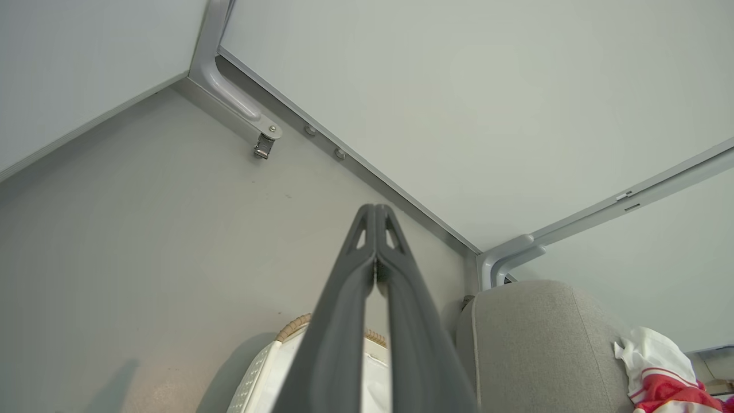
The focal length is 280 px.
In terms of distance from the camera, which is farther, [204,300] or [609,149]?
[609,149]

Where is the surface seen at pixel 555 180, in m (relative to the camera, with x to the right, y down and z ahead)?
(0.470, -0.051, 0.703)

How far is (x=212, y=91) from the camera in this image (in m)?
0.53

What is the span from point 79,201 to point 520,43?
762mm

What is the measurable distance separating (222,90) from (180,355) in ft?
1.48

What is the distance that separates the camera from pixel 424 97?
63.0cm

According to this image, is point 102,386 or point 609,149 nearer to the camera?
point 102,386

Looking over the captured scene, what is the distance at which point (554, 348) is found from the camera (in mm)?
494

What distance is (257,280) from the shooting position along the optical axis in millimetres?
476

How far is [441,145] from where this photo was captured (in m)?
0.70

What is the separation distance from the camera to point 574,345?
482 millimetres

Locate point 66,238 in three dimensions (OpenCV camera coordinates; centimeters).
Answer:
(-37.9, 4.6, 33.4)

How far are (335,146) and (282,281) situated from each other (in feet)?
1.27

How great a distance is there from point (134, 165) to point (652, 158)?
3.287 ft

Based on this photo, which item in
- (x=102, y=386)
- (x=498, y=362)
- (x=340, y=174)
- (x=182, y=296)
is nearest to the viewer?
(x=102, y=386)

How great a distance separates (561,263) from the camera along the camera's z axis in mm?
880

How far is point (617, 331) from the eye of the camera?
514 millimetres

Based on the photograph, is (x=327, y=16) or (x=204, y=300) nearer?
(x=204, y=300)

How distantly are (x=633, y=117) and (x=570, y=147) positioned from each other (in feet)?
0.41

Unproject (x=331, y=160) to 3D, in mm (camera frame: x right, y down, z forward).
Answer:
(-95, -102, 720)

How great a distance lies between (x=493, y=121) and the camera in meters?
0.64

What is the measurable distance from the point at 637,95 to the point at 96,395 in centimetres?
96.0

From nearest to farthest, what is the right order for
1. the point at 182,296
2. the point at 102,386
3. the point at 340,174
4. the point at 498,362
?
the point at 102,386
the point at 182,296
the point at 498,362
the point at 340,174
